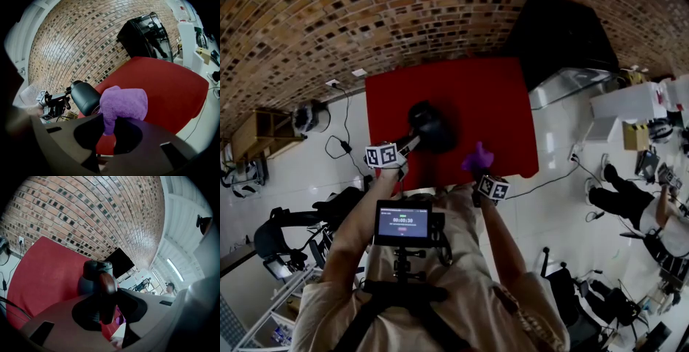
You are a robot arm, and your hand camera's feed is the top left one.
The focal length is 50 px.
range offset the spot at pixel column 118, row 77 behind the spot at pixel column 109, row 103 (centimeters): 31.9
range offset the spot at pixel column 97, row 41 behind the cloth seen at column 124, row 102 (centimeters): 46.6
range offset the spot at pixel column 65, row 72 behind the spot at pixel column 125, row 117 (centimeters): 63.5
